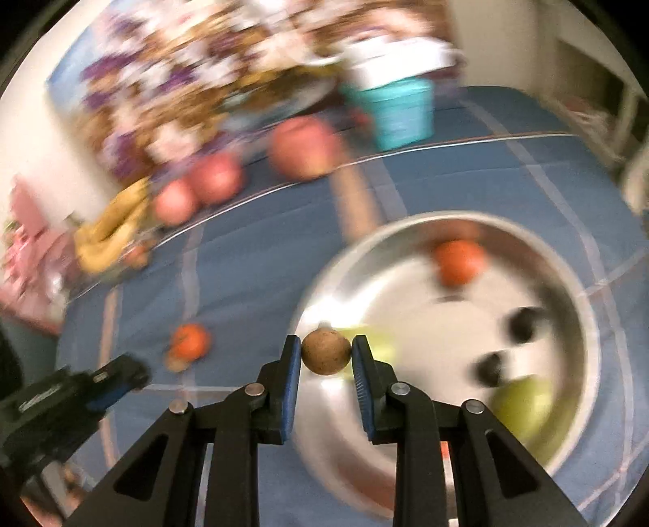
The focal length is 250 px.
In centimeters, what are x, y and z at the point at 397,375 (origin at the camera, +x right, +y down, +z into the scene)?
(5.5, 7.2, 17.0)

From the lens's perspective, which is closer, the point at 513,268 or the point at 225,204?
the point at 513,268

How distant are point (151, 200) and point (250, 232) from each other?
209mm

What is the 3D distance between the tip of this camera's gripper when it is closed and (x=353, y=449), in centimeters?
9.2

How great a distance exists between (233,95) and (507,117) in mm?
405

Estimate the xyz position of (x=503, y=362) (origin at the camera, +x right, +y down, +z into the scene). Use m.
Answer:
(0.125, 0.059, 0.132)

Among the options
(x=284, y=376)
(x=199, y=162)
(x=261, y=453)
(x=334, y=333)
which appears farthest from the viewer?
(x=199, y=162)

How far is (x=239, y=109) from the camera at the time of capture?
26.6 centimetres

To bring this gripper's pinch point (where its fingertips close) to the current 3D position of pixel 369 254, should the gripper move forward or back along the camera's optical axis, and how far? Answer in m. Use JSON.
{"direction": "forward", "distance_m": 0.059}

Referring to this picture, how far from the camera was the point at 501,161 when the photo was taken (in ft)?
0.702

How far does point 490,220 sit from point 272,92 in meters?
0.296

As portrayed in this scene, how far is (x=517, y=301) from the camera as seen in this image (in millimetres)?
157

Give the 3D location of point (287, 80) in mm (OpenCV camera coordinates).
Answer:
(-46, -254, 244)

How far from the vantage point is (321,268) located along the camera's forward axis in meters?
0.218

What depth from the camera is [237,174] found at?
0.295m

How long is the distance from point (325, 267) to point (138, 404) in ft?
0.963

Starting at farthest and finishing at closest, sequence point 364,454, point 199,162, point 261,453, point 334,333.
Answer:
1. point 199,162
2. point 261,453
3. point 364,454
4. point 334,333

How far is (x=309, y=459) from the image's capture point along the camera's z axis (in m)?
0.132

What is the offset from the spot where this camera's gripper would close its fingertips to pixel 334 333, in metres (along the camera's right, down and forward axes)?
(0.004, -0.009, -0.005)

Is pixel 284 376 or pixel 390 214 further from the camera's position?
pixel 390 214

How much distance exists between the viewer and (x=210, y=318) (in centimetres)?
23.8

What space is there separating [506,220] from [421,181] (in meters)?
0.096

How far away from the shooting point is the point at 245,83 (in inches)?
9.33

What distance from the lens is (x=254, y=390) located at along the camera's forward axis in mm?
76

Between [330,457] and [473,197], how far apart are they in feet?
0.840

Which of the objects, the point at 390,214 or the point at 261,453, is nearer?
the point at 261,453

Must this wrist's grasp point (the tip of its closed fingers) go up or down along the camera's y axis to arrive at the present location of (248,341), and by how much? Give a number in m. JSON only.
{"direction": "down", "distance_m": 0.021}
